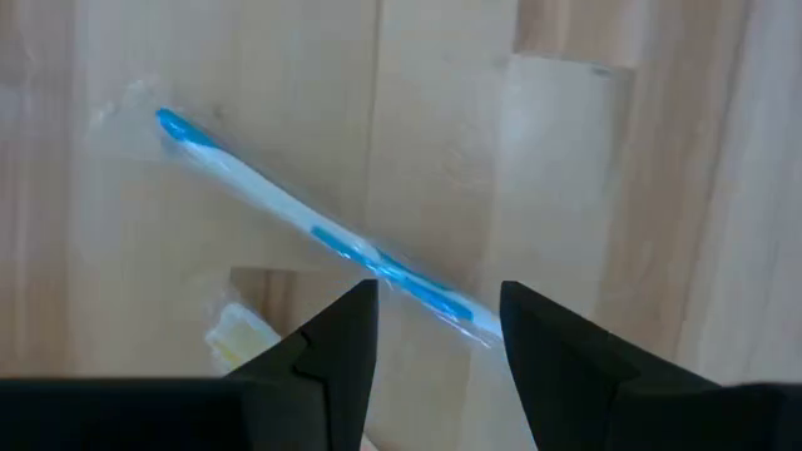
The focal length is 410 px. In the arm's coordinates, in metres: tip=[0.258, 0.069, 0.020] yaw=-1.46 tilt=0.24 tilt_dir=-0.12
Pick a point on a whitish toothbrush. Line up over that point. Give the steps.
Whitish toothbrush: at (444, 300)
Where the gripper would land: (425, 267)
Gap right in the picture ≈ 0.007 m
Gap up in the picture ≈ -0.011 m
Picture right, in the arm's axes = (cos(yaw), sin(yaw)) = (cos(-1.46), sin(-1.46)) = (0.111, -0.994)
Picture up, in the arm's axes = (-sin(yaw), cos(yaw)) = (0.994, 0.111)
Move = gap right × picture right + gap up × picture up = 0.007 × (0.111, -0.994) + (-0.011) × (0.994, 0.111) = (-0.010, -0.008) m
Goal = tip + move = (0.258, 0.069) + (-0.010, -0.008) = (0.248, 0.061) m
Length of the move = √((-0.010)² + (-0.008)²) = 0.013 m
Lined up before the move (within 0.02 m)? 0.013 < 0.02, so yes
